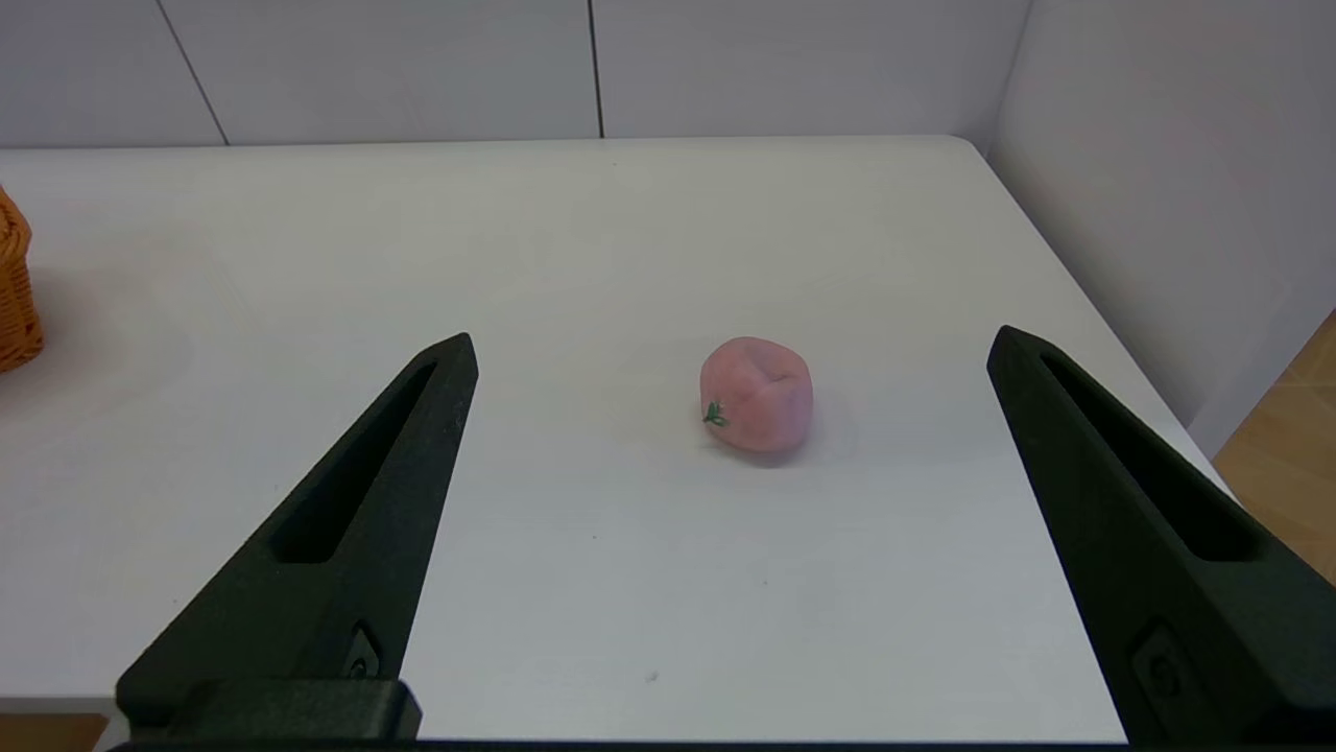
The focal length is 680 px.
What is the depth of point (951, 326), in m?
0.45
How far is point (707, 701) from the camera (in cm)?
28.2
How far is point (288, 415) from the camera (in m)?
0.41
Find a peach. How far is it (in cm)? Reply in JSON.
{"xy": [756, 394], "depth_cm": 35.2}
